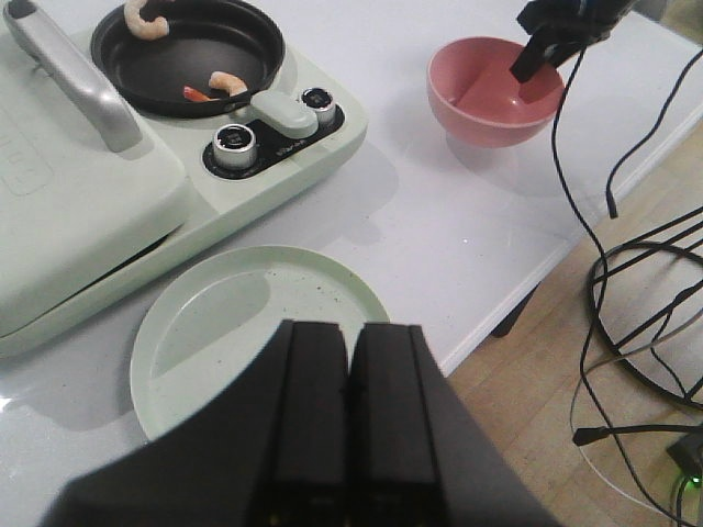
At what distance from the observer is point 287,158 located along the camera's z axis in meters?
0.44

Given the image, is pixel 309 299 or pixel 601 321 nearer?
pixel 309 299

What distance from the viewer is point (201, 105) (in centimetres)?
44.6

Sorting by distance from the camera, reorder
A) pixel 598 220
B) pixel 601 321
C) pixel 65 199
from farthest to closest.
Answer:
pixel 601 321 > pixel 598 220 > pixel 65 199

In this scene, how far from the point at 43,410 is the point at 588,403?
3.861 feet

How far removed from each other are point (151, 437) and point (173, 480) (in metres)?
0.31

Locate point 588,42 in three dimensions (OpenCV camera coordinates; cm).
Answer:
(20.3, -16.9, 46.7)

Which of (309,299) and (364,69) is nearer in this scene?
(309,299)

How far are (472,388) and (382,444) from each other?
122.5 centimetres

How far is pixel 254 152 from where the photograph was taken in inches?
16.65

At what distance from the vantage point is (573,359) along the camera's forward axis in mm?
1294

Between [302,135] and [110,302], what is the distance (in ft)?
0.60

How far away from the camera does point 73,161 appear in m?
0.35

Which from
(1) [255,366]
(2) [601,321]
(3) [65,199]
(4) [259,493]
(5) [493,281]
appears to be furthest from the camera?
(2) [601,321]

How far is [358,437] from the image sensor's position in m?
0.08

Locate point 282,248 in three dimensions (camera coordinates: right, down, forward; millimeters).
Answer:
(-56, 8, 435)

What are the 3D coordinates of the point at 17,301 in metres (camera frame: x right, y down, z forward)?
(-0.192, 0.036, 0.312)

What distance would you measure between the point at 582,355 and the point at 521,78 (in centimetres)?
95.7

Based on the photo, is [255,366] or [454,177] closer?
[255,366]

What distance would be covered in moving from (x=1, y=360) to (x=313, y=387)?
0.38 metres

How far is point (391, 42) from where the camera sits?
657 mm

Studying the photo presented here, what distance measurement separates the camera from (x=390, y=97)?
596 mm

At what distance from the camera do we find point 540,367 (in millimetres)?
1274
